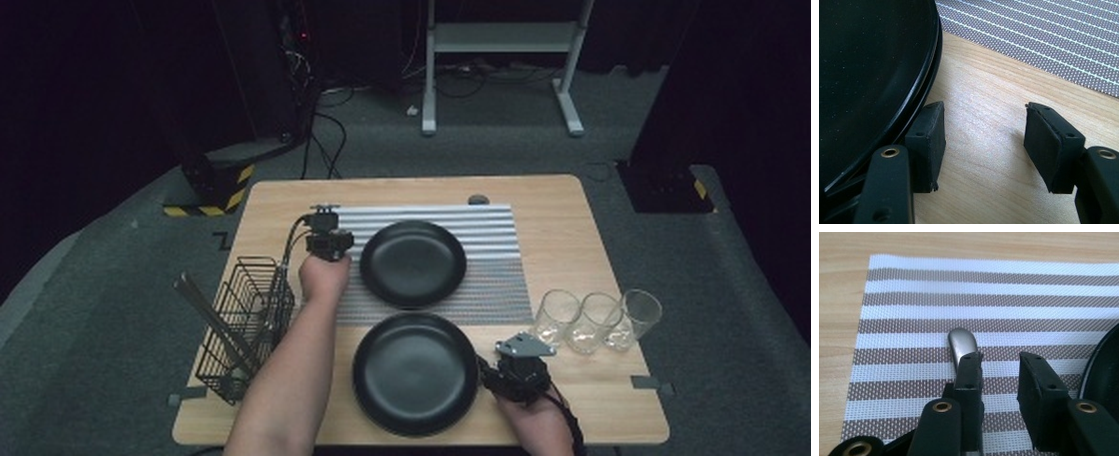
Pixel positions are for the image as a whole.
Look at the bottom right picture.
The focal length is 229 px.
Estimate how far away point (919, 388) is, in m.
0.137
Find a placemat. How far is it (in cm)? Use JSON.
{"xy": [913, 311], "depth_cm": 16.0}
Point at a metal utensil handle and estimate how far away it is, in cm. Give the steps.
Position in the image: (961, 344)
Opposite edges: (950, 349), (975, 342)
Size in the image = sqrt((975 - 950)**2 + (349 - 342)**2) = 26 px
Real size ~ 1.7 cm
Depth = focal length * real size / size in the image = 229 * 1.7 / 26 = 15.0 cm
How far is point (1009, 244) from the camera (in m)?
0.201
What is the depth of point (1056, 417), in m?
0.076
